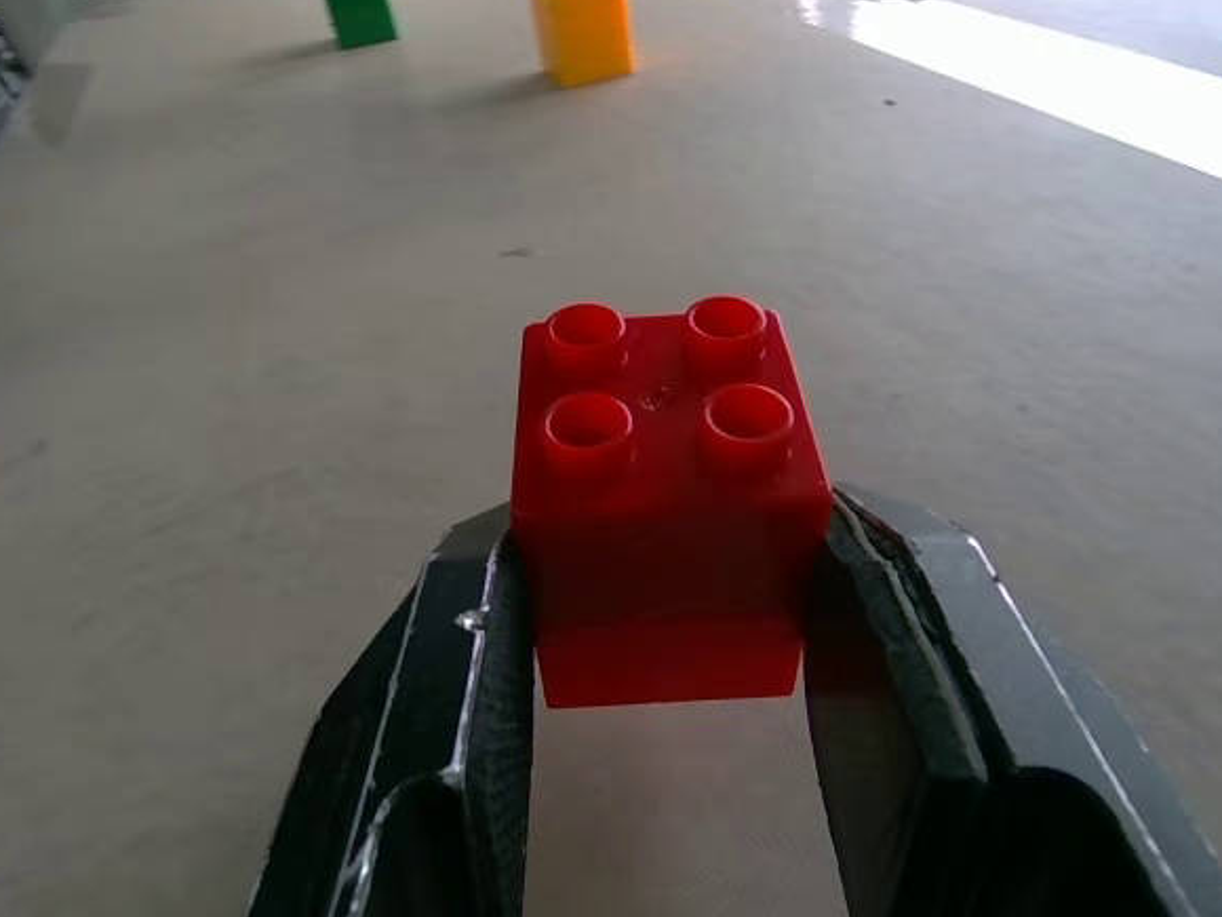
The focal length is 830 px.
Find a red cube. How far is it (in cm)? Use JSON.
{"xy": [668, 479], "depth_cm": 8.0}
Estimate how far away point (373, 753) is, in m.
0.06
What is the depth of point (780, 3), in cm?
36.7
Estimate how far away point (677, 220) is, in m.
0.22
